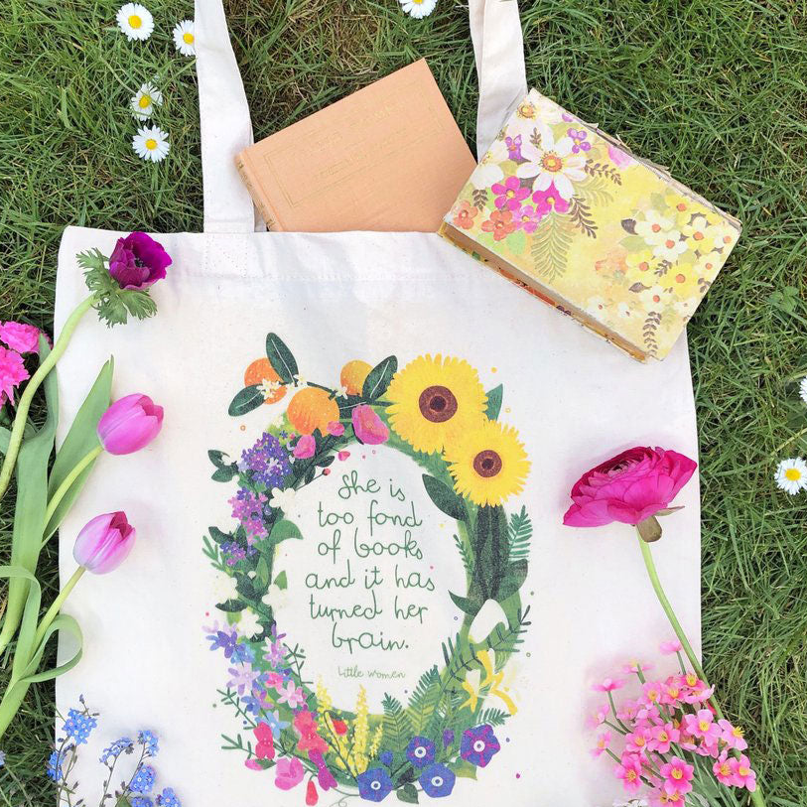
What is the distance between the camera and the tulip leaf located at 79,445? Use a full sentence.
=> Relative to the camera, the tulip leaf located at 79,445 sits at a depth of 70.6 cm.
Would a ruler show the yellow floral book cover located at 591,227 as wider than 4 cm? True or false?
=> true
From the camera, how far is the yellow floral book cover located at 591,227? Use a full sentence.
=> Along the camera's viewing axis, the yellow floral book cover located at 591,227 is 69.3 cm out.
